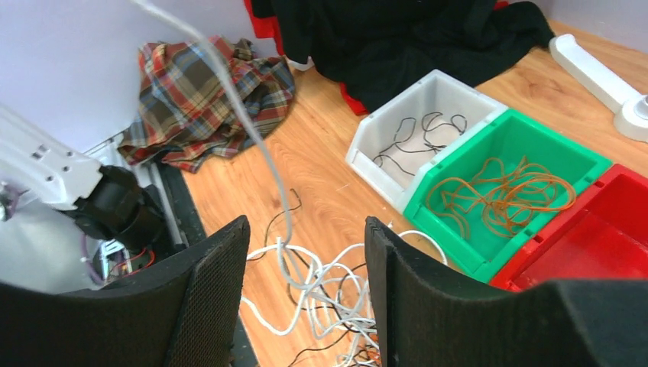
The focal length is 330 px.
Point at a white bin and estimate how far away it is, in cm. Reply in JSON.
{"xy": [437, 114], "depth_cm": 50.7}
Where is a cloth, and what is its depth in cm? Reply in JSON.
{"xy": [185, 128], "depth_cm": 56.4}
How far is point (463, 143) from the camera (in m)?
0.387
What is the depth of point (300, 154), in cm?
54.8
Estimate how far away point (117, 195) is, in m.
0.417
